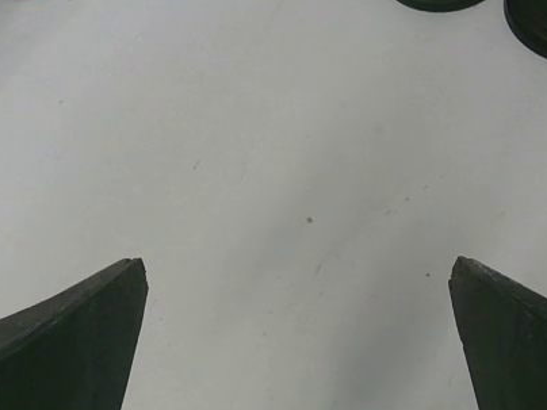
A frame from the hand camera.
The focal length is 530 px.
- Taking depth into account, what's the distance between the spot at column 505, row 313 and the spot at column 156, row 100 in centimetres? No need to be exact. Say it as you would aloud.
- Thirty-nine centimetres.
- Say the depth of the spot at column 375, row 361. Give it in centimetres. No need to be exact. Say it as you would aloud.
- Thirty-four centimetres.
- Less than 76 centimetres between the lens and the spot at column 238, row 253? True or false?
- True.
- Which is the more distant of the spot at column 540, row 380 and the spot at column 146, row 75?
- The spot at column 146, row 75.
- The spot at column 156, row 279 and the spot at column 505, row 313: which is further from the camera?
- The spot at column 156, row 279.
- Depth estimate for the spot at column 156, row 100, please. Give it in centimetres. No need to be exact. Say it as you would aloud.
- Forty-six centimetres.
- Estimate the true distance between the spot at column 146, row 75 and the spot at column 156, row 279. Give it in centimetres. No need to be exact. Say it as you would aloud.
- Eighteen centimetres.
